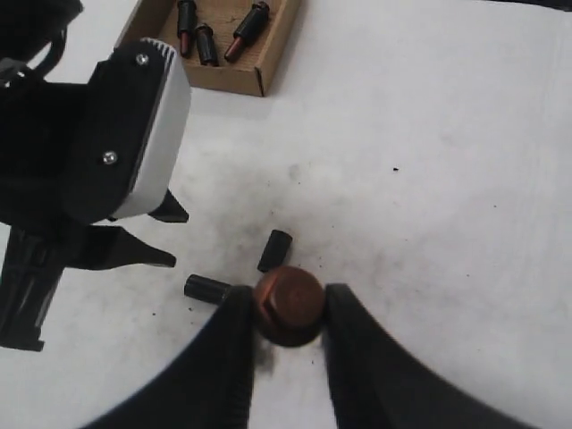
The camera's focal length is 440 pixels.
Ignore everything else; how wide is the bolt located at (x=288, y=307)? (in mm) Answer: Around 17 millimeters.
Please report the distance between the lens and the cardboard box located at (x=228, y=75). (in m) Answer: Around 0.407 meters.
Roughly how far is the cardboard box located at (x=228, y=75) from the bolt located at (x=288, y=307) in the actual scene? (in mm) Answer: Around 336 millimeters.
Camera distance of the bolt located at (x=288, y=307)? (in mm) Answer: Around 105 millimeters.
